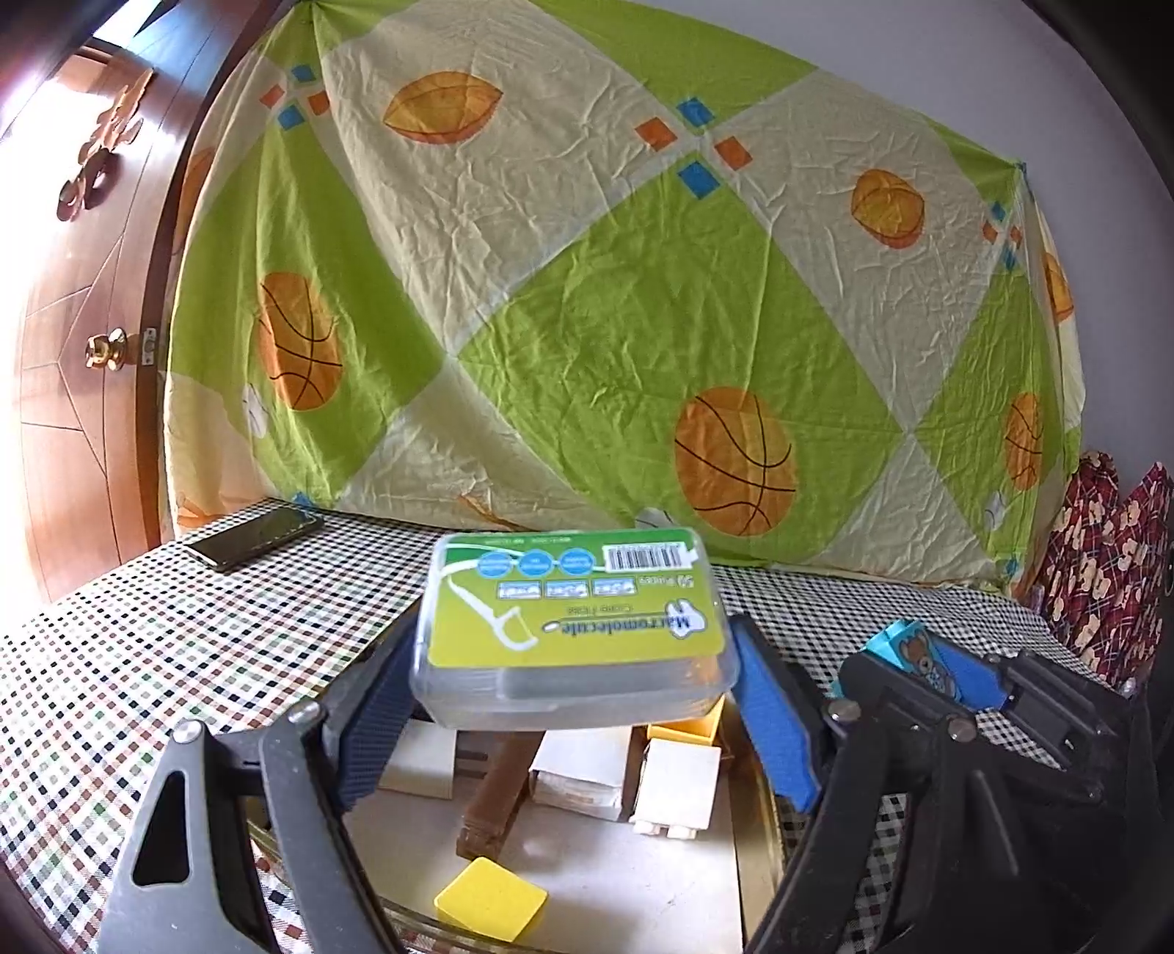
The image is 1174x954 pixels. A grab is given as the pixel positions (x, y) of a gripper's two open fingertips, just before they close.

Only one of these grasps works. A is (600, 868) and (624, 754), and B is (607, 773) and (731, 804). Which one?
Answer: B

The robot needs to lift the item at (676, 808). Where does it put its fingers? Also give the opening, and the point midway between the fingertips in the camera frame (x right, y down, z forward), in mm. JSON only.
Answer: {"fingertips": [[614, 802], [717, 812]], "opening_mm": 47, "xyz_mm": [41, 135, 161]}

